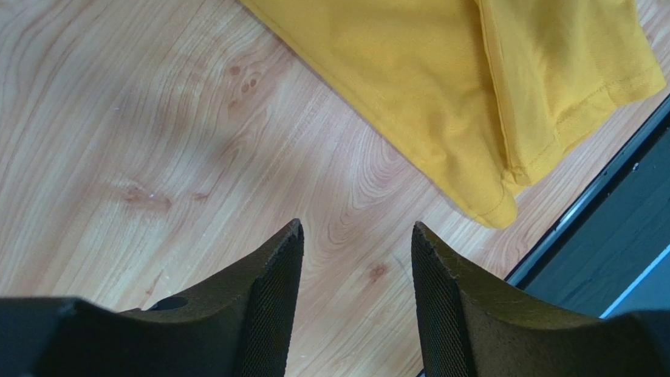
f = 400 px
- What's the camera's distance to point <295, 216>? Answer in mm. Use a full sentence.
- Along the camera's viewing axis, point <295, 216> is 263mm out.
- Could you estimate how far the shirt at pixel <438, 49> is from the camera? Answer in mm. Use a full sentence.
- The shirt at pixel <438, 49> appears at a camera distance of 234mm.
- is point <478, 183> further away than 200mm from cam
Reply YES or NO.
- YES
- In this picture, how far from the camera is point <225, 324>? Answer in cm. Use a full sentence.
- The distance between the lens and point <225, 324> is 7cm.
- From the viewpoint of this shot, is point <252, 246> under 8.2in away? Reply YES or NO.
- NO
